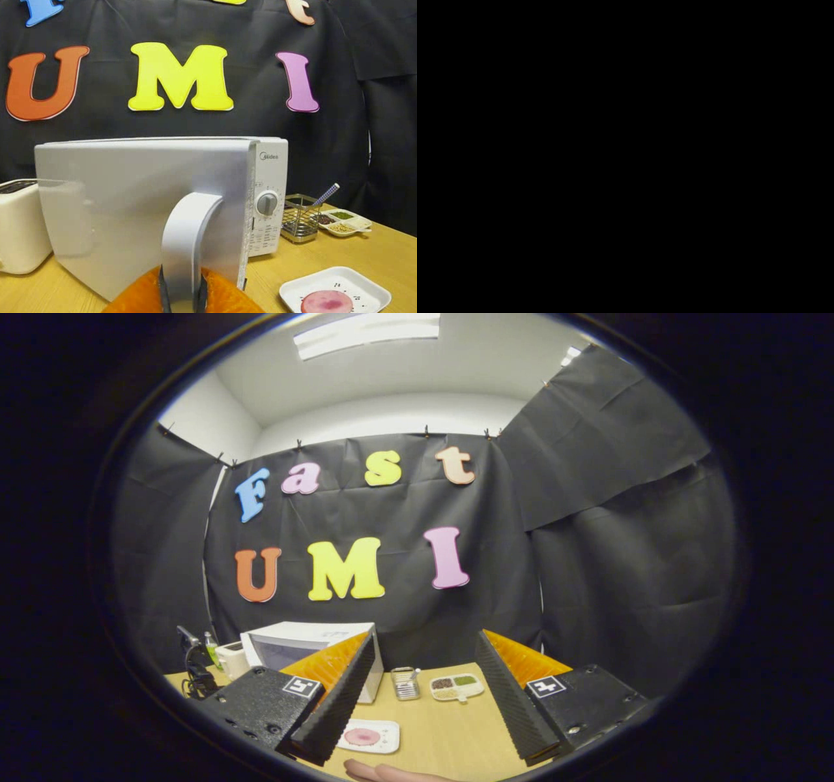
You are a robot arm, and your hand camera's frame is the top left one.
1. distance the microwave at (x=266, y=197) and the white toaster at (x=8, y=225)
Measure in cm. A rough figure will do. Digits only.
40
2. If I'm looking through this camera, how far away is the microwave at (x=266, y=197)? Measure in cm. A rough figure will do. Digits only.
34
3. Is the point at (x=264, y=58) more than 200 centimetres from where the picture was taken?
nope
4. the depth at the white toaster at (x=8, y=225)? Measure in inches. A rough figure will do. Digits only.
9
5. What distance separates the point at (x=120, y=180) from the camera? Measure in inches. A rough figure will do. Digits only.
6
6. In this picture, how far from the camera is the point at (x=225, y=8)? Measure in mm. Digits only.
750
